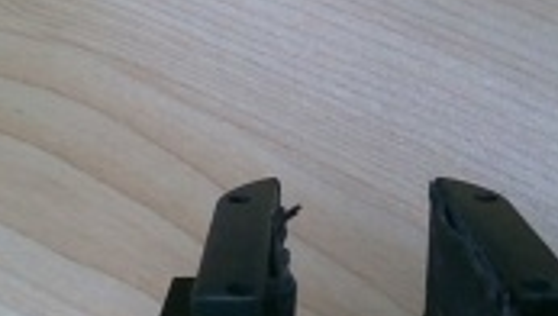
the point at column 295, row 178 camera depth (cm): 15.1
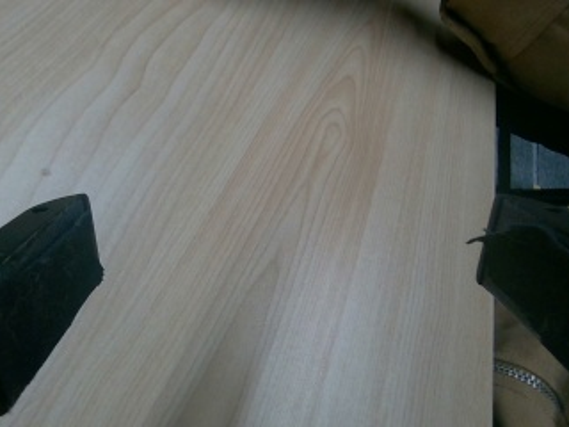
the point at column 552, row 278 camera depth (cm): 7.4
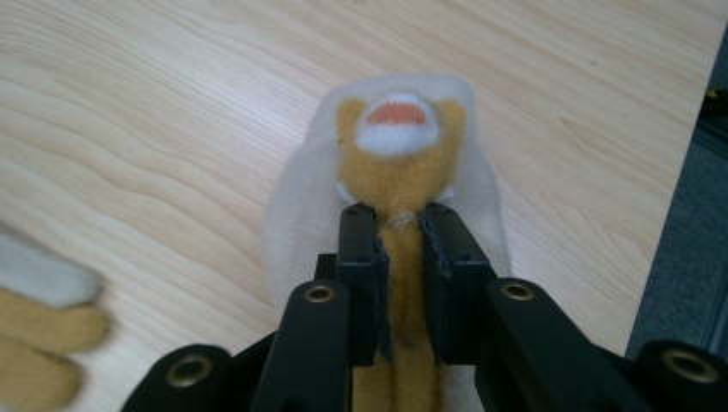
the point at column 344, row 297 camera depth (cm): 6.8
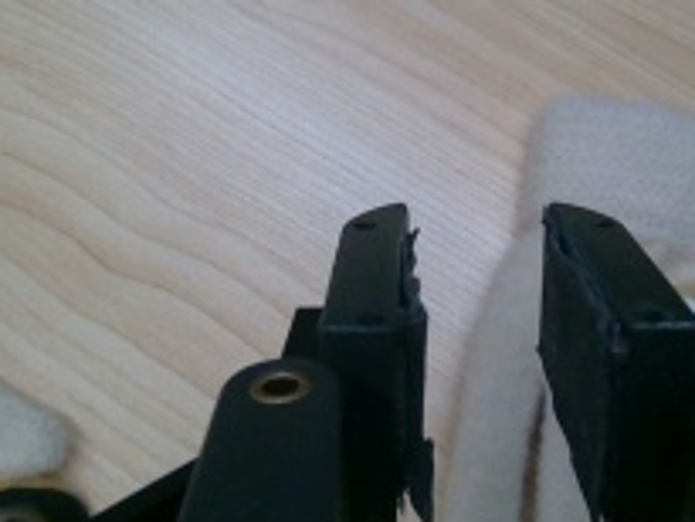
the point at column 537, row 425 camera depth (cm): 21.2
